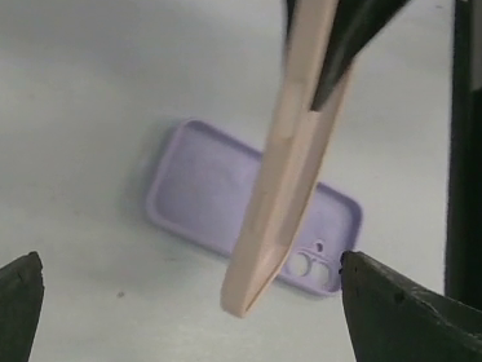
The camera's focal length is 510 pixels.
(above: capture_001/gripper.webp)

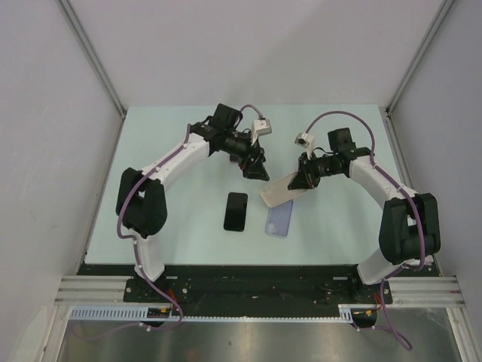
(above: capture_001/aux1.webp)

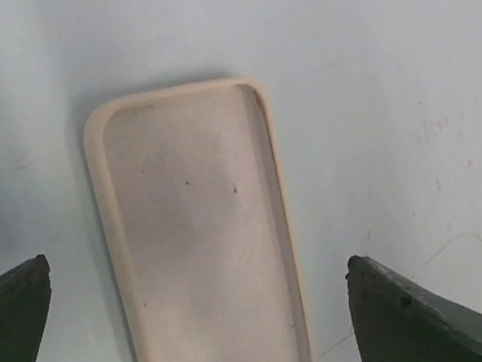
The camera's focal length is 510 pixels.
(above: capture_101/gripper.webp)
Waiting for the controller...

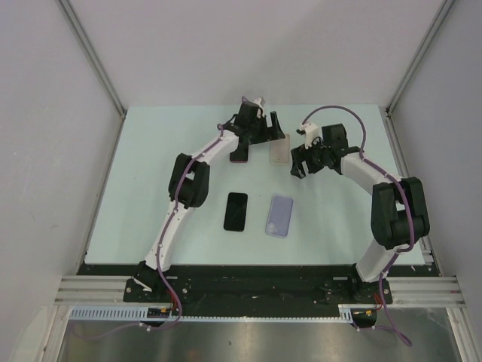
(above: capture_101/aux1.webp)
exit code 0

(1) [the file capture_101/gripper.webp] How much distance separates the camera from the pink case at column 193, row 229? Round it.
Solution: approx. 7 inches
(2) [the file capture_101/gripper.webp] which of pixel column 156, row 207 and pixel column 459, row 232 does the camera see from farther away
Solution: pixel column 459, row 232
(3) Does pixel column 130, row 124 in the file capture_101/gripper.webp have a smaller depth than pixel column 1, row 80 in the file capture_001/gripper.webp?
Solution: yes
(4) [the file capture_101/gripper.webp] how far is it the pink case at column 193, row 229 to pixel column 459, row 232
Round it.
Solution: approx. 7 inches
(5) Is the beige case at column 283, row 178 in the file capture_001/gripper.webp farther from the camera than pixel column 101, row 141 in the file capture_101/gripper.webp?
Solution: yes
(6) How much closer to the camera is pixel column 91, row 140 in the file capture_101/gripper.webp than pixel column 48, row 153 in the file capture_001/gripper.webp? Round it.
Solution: 6 inches
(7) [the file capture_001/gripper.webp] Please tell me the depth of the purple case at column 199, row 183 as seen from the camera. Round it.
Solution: approx. 13 inches
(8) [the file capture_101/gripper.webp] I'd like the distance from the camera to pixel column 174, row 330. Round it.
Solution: approx. 7 inches
